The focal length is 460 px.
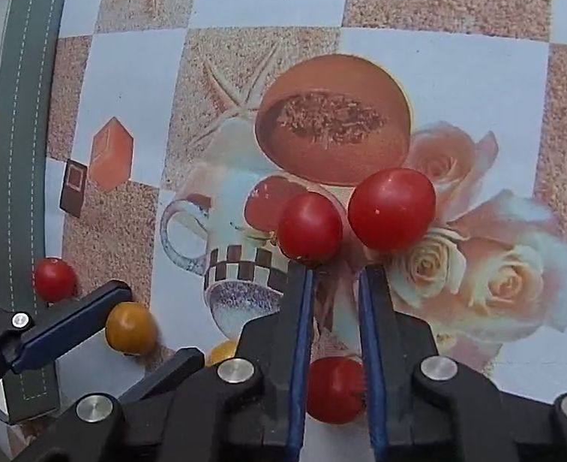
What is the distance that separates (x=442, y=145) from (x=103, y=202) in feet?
0.472

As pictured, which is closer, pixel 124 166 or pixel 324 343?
pixel 324 343

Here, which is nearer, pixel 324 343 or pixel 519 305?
pixel 519 305

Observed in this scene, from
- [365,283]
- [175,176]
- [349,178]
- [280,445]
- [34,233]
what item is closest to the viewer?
[280,445]

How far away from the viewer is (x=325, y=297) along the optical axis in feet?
0.474

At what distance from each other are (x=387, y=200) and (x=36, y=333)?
0.444ft

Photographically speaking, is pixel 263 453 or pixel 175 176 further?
pixel 175 176

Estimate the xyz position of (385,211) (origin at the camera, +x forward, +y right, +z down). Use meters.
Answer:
(0.115, 0.026, -0.005)

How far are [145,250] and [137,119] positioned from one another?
0.176ft

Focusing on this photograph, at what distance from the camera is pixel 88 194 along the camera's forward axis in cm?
20.0

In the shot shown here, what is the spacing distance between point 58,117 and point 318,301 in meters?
0.164

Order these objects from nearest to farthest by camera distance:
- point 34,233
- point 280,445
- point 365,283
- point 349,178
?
point 280,445 < point 365,283 < point 349,178 < point 34,233

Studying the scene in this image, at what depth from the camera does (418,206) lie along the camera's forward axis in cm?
11.4

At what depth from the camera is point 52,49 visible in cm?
21.1

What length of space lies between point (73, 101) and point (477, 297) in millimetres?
196

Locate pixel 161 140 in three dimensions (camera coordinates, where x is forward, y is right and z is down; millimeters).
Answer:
(175, -48, -34)

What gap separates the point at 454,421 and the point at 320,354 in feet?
0.263

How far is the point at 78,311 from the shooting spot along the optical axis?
16.7 cm

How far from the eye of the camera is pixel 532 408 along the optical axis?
0.235ft

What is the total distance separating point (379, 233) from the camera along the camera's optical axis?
11.7 cm

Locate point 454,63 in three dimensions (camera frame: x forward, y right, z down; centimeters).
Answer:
(11.9, 4.9, -4.7)

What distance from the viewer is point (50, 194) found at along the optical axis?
21.7cm

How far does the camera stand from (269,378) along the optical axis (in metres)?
0.086
